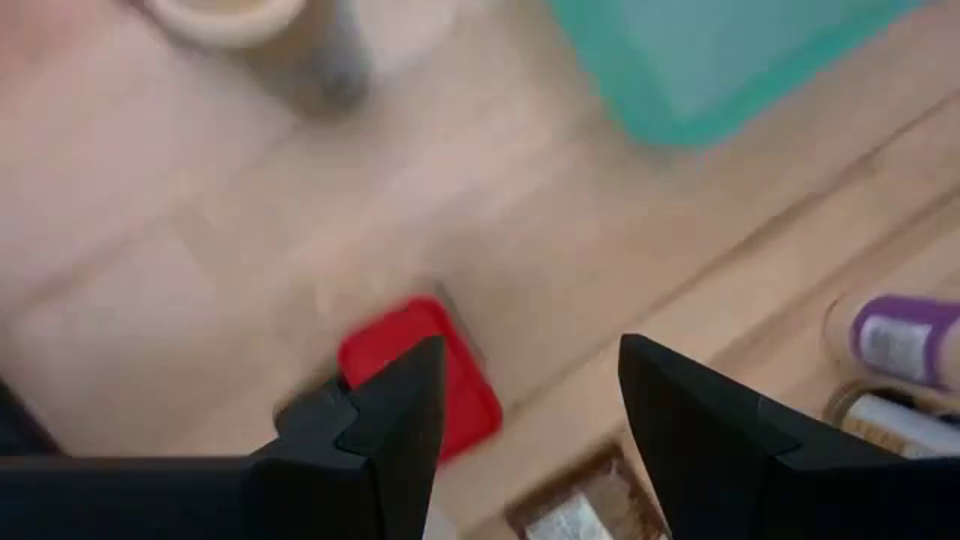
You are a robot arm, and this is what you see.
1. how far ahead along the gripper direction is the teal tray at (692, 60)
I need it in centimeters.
19.7 cm
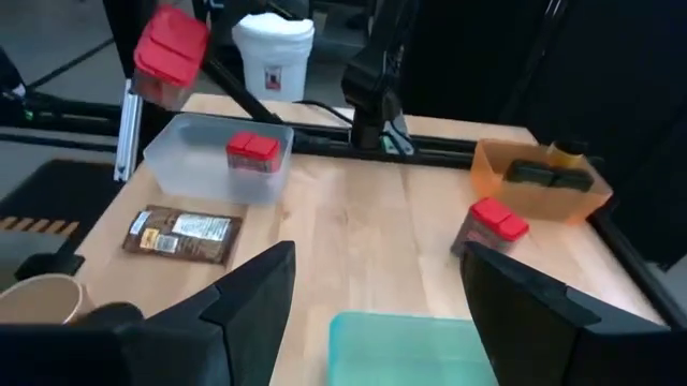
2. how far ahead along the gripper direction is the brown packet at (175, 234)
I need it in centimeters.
28.6 cm
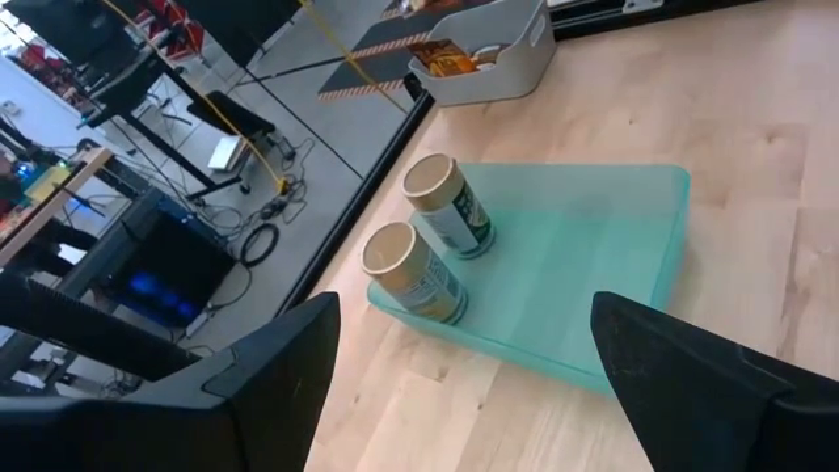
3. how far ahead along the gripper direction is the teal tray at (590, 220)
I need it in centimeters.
31.0 cm
